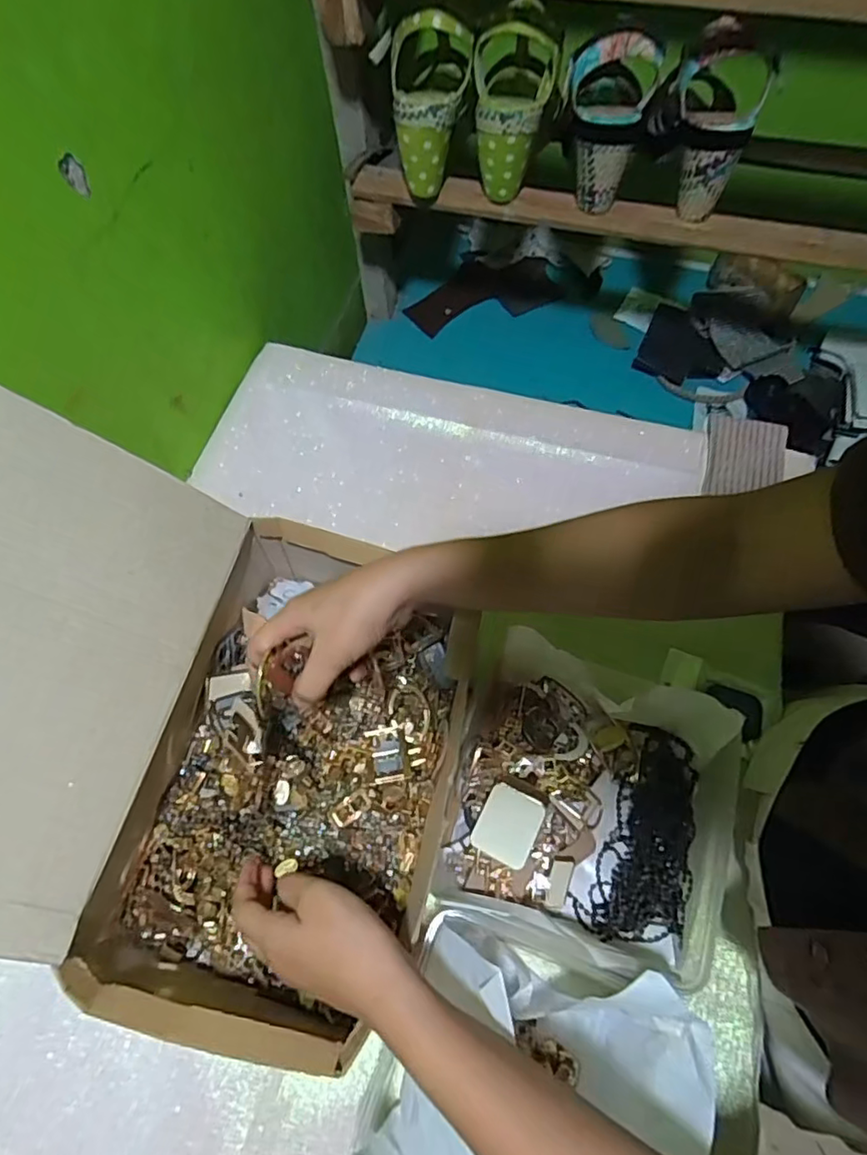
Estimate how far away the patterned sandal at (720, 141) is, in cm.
56.1
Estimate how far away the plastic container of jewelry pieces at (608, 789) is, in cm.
45.6
